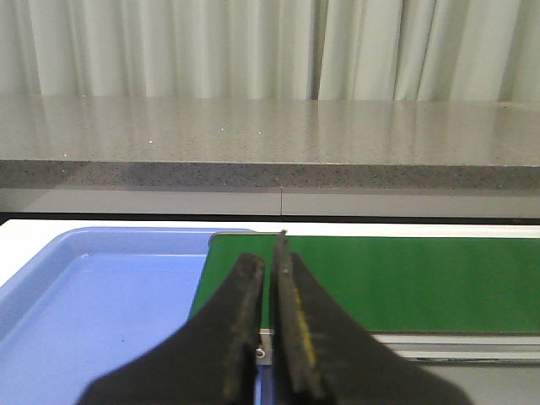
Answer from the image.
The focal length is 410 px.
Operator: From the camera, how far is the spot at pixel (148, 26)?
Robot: roughly 43.8 inches
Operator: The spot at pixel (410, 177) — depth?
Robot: roughly 23.7 inches
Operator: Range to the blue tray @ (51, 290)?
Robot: roughly 18.2 inches
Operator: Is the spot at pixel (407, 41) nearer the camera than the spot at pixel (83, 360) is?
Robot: nope
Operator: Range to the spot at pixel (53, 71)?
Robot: roughly 46.0 inches
